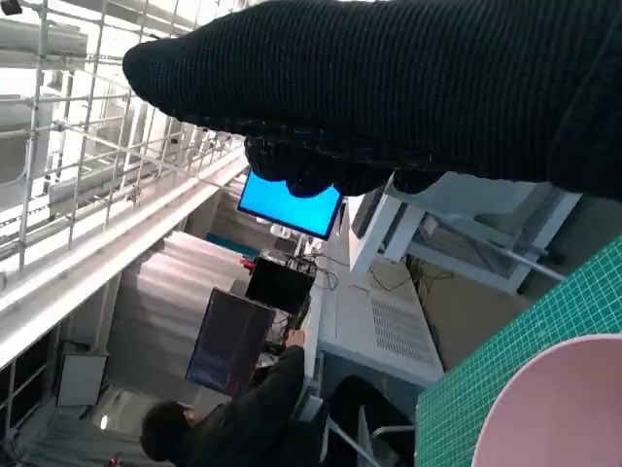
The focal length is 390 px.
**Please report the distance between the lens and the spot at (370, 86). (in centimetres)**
6.7 centimetres

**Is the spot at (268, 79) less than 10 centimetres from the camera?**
Yes

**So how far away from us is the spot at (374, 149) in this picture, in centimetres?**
7.3 centimetres

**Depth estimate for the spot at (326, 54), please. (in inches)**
2.7 inches

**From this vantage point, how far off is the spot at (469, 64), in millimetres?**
62 millimetres

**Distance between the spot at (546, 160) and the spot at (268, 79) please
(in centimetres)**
5.0 centimetres

